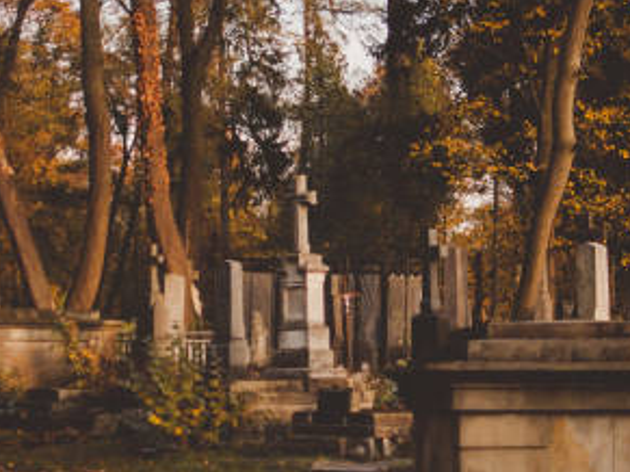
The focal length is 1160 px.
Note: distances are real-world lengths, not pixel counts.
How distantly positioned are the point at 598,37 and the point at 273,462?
589 inches

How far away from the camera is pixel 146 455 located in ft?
54.1

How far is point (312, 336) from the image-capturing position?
20.8 metres

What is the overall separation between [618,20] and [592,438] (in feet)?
68.4

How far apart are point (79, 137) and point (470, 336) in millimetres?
35974

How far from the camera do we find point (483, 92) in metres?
28.8

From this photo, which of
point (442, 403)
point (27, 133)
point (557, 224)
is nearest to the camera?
point (442, 403)

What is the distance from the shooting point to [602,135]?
26.1 metres

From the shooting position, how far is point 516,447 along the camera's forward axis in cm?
715

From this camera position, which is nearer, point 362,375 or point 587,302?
point 587,302

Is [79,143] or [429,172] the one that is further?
[79,143]

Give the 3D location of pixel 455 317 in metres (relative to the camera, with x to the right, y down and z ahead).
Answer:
(1.78, 1.03, 14.59)

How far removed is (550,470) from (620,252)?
23.8m

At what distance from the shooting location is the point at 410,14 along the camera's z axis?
93.9 ft

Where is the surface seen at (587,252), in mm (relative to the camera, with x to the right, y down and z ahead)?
(3723, 224, 15797)

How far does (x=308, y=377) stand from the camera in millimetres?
19763

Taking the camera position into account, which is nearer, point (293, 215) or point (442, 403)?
point (442, 403)

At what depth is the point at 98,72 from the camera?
23229 mm

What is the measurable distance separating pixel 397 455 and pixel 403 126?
14542 mm

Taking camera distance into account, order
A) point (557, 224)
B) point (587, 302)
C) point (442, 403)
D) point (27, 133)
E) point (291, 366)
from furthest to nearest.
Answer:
1. point (27, 133)
2. point (557, 224)
3. point (291, 366)
4. point (587, 302)
5. point (442, 403)

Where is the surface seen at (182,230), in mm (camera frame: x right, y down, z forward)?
(-2791, -110, 24495)

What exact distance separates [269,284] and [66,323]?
19.4 feet

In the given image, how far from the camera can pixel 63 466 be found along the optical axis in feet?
52.5
